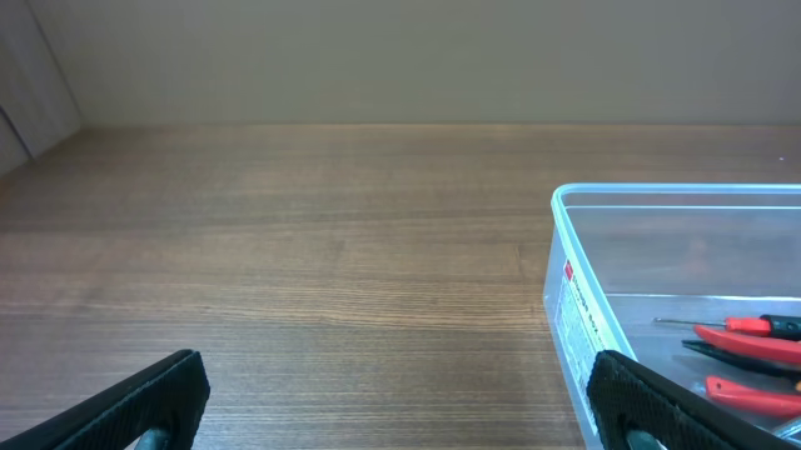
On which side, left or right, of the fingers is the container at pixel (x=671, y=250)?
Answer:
I'd say right.
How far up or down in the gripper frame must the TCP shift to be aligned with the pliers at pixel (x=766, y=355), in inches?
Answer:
The gripper's vertical error to the pliers at pixel (x=766, y=355), expressed in its own frame, is 4.6 inches down.
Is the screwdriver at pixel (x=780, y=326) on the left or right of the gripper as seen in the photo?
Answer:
Confirmed: right.
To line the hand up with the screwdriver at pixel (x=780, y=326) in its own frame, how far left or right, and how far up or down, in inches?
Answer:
The gripper should go 10.3 inches right and 4.4 inches down.
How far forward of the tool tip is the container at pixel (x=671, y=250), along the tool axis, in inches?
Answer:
About 7.4 inches.
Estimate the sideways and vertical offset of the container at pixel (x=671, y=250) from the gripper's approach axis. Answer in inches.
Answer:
To center the container at pixel (x=671, y=250) on the tool axis, the gripper moves 7.8 inches right and 2.9 inches down.
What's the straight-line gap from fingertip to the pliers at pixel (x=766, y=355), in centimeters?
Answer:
roughly 29.3 centimeters
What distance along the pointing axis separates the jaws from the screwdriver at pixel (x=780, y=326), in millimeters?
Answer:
About 149 millimeters along the axis.
